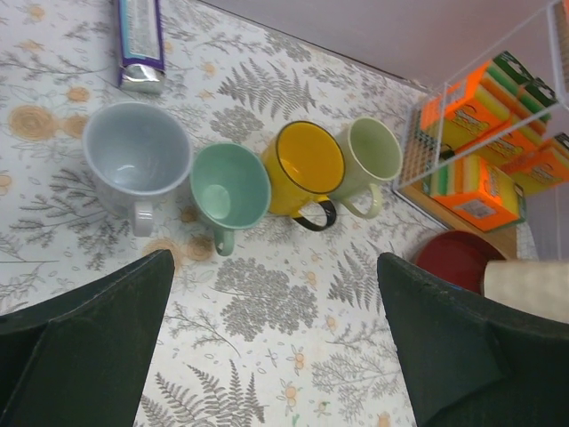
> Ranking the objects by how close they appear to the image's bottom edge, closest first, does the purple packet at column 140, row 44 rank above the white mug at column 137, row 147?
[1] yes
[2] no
2
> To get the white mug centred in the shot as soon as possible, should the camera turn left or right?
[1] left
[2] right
1
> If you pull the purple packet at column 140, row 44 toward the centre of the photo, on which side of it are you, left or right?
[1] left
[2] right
2
